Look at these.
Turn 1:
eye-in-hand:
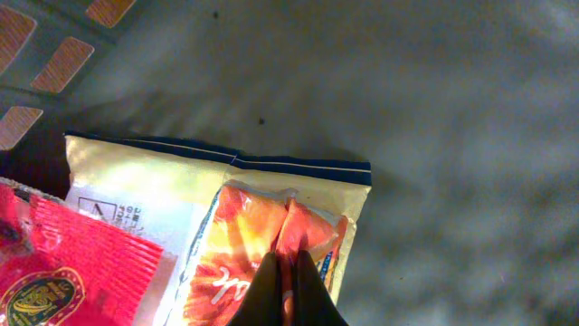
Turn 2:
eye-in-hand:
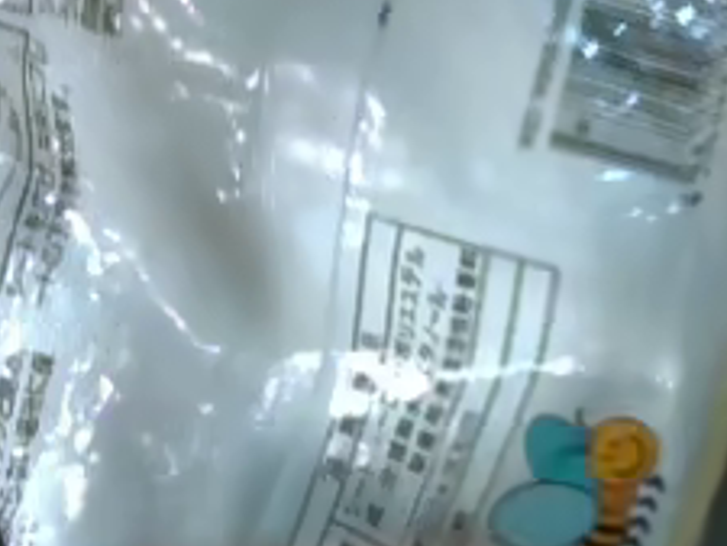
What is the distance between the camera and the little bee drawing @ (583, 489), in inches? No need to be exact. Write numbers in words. four inches
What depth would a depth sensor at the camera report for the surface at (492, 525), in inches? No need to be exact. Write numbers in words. four inches
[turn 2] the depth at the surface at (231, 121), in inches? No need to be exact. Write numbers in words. four inches
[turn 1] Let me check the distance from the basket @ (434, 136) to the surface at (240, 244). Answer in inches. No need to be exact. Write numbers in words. four inches
